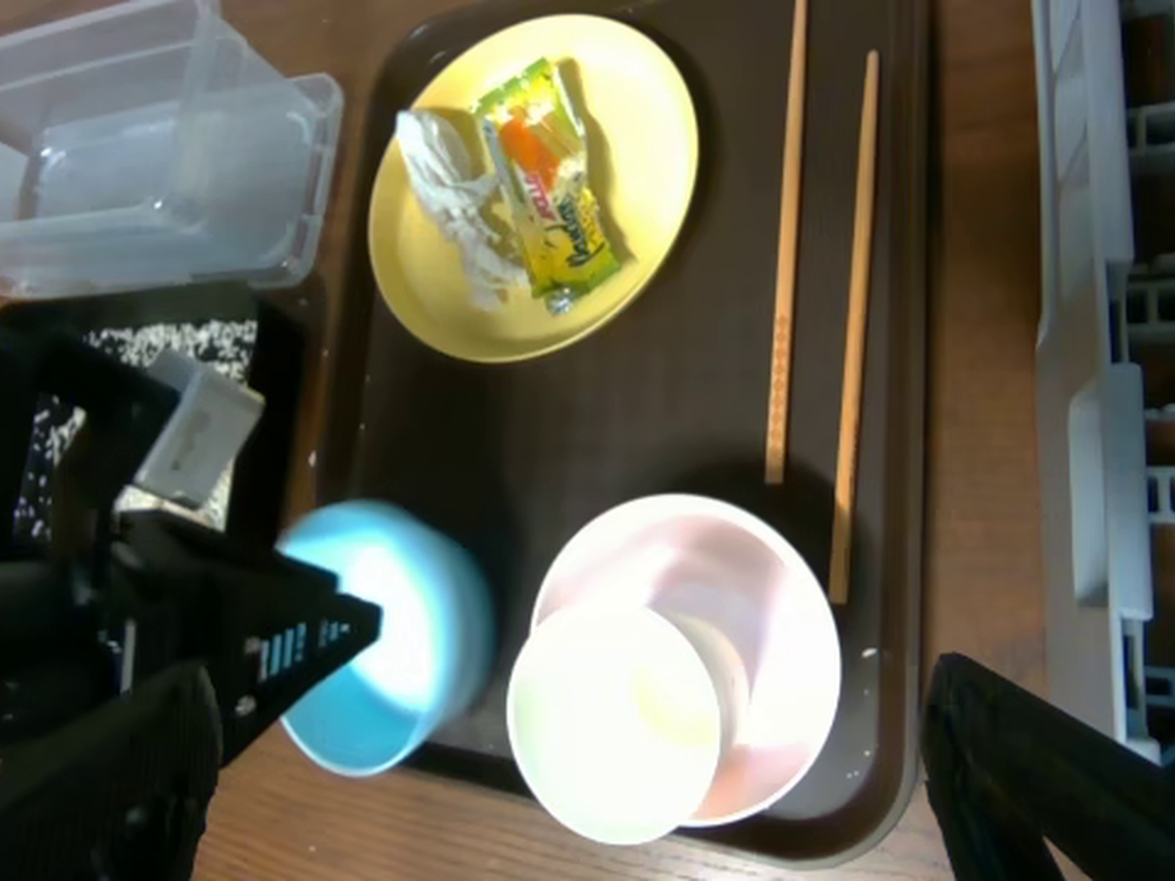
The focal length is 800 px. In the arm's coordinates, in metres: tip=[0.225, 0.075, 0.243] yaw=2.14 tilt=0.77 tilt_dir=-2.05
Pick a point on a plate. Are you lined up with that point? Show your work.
Plate: pixel (627, 89)
Where the gripper would land, going straight down: (817, 655)
Error right in the image ≈ -0.077 m
Error up in the image ≈ 0.266 m
Image right, in the arm's axes = (cos(yaw), sin(yaw)) = (cos(2.14), sin(2.14)) = (-0.539, 0.842)
Image up, in the arm's axes = (-sin(yaw), cos(yaw)) = (-0.842, -0.539)
Move = error right × image right + error up × image up = -0.077 × (-0.539, 0.842) + 0.266 × (-0.842, -0.539) = (-0.182, -0.208) m
New position = tip + move = (0.225, 0.075) + (-0.182, -0.208) = (0.043, -0.133) m
Length of the move = √((-0.182)² + (-0.208)²) = 0.276 m
Lined up (within 0.02 m)? 0.276 ≥ 0.02, so no
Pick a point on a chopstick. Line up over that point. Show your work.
Chopstick: pixel (872, 62)
Where the gripper would land, going straight down: (817, 655)
Error right in the image ≈ 0.034 m
Error up in the image ≈ 0.249 m
Image right, in the arm's axes = (cos(yaw), sin(yaw)) = (cos(2.14), sin(2.14)) = (-0.539, 0.842)
Image up, in the arm's axes = (-sin(yaw), cos(yaw)) = (-0.842, -0.539)
Move = error right × image right + error up × image up = 0.034 × (-0.539, 0.842) + 0.249 × (-0.842, -0.539) = (-0.228, -0.106) m
New position = tip + move = (0.225, 0.075) + (-0.228, -0.106) = (-0.003, -0.031) m
Length of the move = √((-0.228)² + (-0.106)²) = 0.251 m
Lined up before the move (within 0.02 m)? 0.251 ≥ 0.02, so no
